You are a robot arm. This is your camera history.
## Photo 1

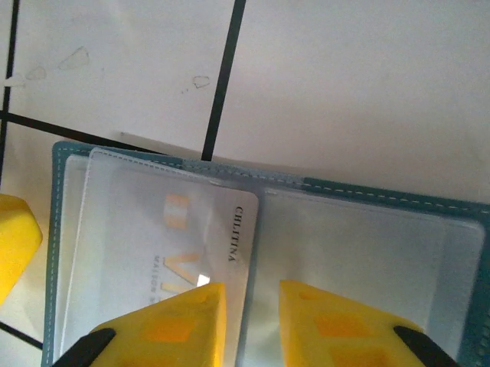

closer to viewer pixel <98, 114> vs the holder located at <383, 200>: the holder located at <383, 200>
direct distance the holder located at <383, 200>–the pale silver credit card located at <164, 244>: 7.3 centimetres
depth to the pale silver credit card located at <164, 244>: 10.5 centimetres
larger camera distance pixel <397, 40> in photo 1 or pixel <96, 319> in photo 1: pixel <96, 319> in photo 1
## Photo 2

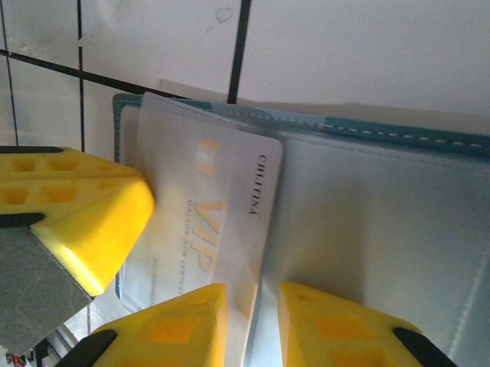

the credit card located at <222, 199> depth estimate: 10.1 centimetres
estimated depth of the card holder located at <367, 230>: 8.0 centimetres
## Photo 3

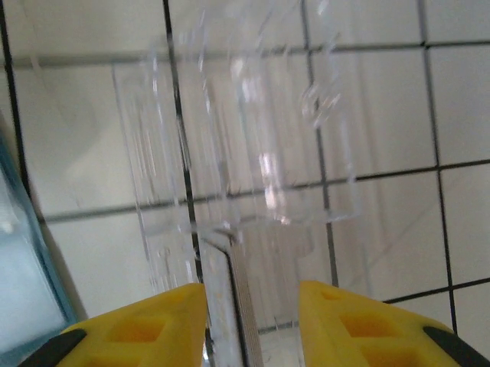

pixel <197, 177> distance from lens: 20.7 centimetres
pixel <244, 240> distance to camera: 21.3 centimetres
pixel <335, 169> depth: 22.6 centimetres
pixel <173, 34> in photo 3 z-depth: 20.4 centimetres
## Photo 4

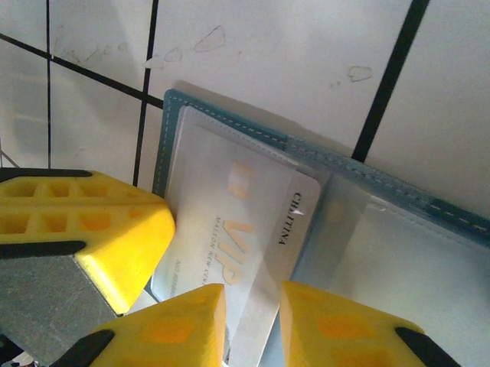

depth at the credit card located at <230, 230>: 10.8 centimetres
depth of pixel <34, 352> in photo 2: 27.9 centimetres
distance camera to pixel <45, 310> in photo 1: 13.2 centimetres
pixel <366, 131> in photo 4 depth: 8.4 centimetres
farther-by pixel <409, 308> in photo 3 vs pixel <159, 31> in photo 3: 3.6 centimetres
